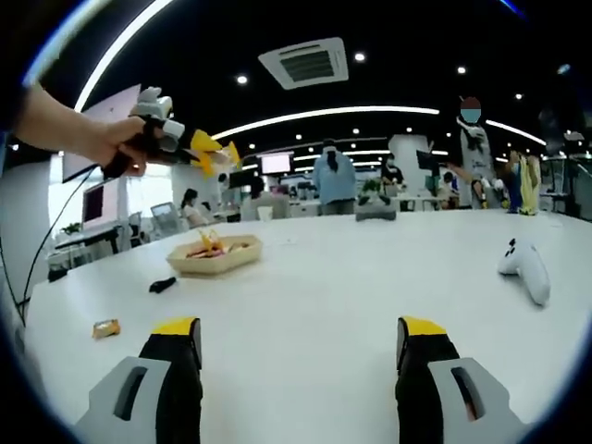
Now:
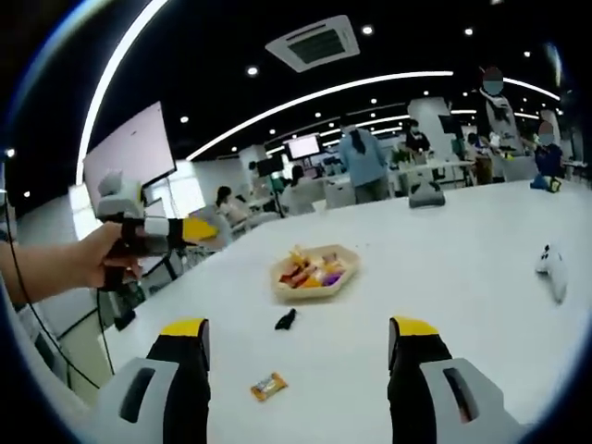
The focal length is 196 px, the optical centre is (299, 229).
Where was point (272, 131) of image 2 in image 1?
[252, 146]
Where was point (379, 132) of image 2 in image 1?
[358, 165]
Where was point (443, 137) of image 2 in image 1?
[418, 172]
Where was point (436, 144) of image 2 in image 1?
[409, 179]
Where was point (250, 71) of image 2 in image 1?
[240, 79]
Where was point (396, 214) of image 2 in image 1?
[339, 224]
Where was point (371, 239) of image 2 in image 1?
[296, 238]
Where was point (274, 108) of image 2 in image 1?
[256, 122]
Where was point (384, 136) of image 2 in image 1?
[362, 169]
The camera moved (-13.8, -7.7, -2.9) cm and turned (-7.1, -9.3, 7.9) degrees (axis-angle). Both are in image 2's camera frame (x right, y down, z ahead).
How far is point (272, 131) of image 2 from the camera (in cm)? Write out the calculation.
Same point in image 1: (252, 146)
Lens distortion: too large to triangulate
Estimated depth ≈ 504.2 cm
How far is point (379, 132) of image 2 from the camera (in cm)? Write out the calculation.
Same point in image 1: (358, 165)
Lens distortion: too large to triangulate
Estimated depth ≈ 482.5 cm
